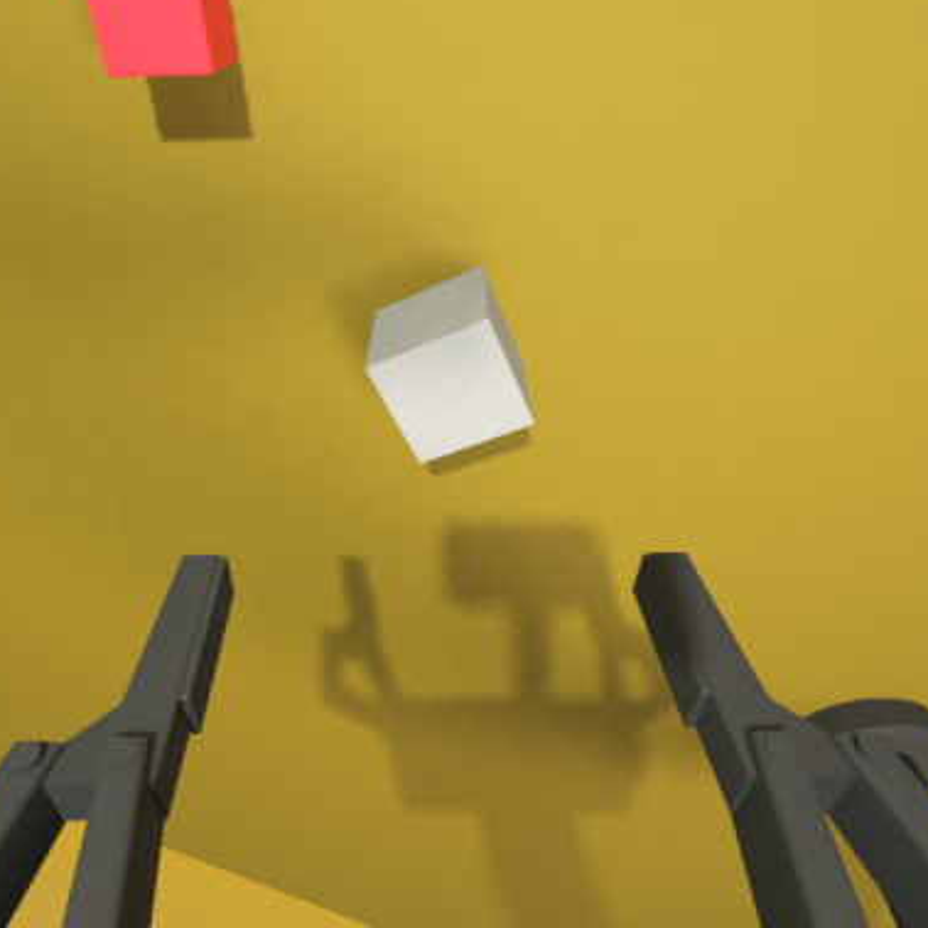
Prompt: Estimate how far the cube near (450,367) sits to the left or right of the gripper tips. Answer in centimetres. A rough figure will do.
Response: right 1

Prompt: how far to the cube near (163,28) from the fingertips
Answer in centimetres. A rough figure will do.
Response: 16

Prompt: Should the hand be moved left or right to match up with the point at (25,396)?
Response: left

